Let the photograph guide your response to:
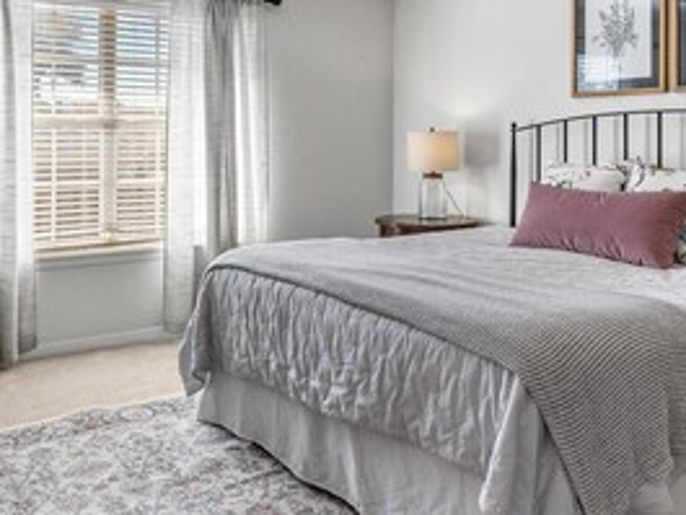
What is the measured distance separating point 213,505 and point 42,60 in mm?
2715

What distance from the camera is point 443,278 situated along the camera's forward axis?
2738 millimetres

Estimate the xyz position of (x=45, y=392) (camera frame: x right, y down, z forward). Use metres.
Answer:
(-1.41, 0.62, 3.98)

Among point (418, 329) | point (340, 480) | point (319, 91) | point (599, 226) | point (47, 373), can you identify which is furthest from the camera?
point (319, 91)

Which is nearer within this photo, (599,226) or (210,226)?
(599,226)

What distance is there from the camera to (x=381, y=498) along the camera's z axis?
2.65 metres

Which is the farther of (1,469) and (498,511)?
(1,469)

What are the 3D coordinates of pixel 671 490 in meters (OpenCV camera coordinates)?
(0.88, 0.61, 2.34)

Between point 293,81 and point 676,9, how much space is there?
239cm

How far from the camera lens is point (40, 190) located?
14.7 ft

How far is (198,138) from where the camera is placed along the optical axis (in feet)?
16.0

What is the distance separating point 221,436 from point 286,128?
2.43m

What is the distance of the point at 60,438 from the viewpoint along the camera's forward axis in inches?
133

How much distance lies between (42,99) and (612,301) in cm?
330

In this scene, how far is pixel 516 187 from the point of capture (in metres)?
4.85

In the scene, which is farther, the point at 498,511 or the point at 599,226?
the point at 599,226

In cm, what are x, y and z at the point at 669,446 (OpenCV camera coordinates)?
(83, 47, 221)

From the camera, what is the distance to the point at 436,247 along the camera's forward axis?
3667mm

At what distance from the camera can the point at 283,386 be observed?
2.96 meters

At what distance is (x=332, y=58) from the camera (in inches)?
213

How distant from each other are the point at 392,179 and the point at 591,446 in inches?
155

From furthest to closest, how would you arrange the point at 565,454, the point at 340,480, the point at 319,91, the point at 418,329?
the point at 319,91 > the point at 340,480 > the point at 418,329 > the point at 565,454

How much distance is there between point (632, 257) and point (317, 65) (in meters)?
2.74
